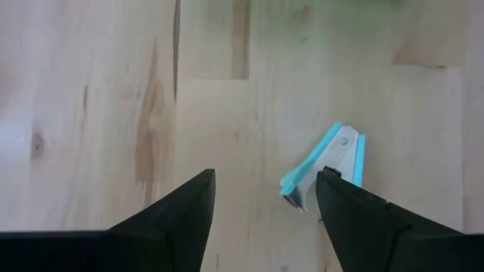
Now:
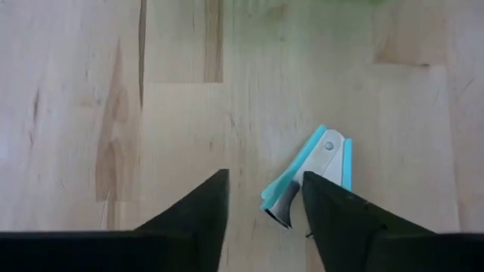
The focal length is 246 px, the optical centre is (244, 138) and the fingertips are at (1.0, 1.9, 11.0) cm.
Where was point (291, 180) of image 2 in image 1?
[308, 170]
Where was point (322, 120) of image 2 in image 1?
[338, 116]
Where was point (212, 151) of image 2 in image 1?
[237, 141]
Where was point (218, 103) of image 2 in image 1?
[244, 98]
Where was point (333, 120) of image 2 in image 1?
[347, 116]
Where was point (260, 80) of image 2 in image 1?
[280, 78]
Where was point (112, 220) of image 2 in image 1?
[149, 199]
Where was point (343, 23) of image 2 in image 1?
[362, 23]
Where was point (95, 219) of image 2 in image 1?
[135, 199]
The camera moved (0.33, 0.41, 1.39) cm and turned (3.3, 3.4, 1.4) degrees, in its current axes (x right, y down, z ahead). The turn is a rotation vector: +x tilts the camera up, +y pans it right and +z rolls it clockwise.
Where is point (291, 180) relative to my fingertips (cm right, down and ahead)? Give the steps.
Same point in image 1: (308, 170)
Lens distortion: small
Corrected for the turn = (308, 170) rotated by (-3.3, -3.4, -1.4) degrees = (294, 183)
Parallax in x = 294 − 291 = 3 px, too small to triangulate
Depth ≈ 12.3 cm
Right of the camera = (x − centre x) × depth / focal length = (291 − 244) × 12.3 / 246 = 2.4 cm
Down from the camera = (y − centre y) × depth / focal length = (180 − 138) × 12.3 / 246 = 2.1 cm
Offset = (right, down, depth) − fingertips = (2.4, 2.1, 12.3) − (1.0, 1.9, 11.0) = (1.4, 0.2, 1.3) cm
Between the fingers? maybe
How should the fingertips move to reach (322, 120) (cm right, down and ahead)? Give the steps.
Same point in image 1: (338, 116)
Lens distortion: small
Corrected for the turn = (338, 116) rotated by (-3.3, -3.4, -1.4) degrees = (321, 128)
Parallax in y = 128 − 120 = 8 px, too small to triangulate
Depth ≈ 13.3 cm
Right of the camera = (x − centre x) × depth / focal length = (322 − 244) × 13.3 / 246 = 4.2 cm
Down from the camera = (y − centre y) × depth / focal length = (120 − 138) × 13.3 / 246 = -1.0 cm
Offset = (right, down, depth) − fingertips = (4.2, -1.0, 13.3) − (1.0, 1.9, 11.0) = (3.2, -2.9, 2.3) cm
Between the fingers? no
